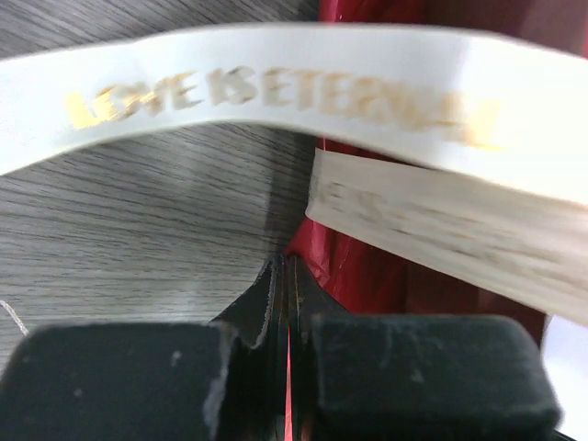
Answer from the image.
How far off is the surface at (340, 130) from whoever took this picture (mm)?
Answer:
123 mm
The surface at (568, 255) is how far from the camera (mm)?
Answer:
102 mm
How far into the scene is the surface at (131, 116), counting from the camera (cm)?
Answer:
10.9 cm
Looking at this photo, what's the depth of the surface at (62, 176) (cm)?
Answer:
10.4 cm
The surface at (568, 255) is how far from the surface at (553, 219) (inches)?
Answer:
0.4 in
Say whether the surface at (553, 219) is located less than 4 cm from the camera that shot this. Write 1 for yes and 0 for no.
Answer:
0
